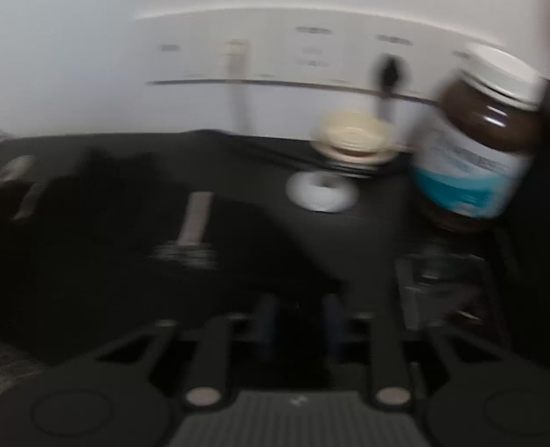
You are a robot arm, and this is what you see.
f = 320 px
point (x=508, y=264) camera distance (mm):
216
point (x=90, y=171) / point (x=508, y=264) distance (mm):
464
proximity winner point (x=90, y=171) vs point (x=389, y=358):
point (x=389, y=358)
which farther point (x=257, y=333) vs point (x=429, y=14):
point (x=429, y=14)
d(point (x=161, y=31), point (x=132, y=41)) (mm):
43
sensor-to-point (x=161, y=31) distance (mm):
285
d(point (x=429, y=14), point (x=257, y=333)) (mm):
276
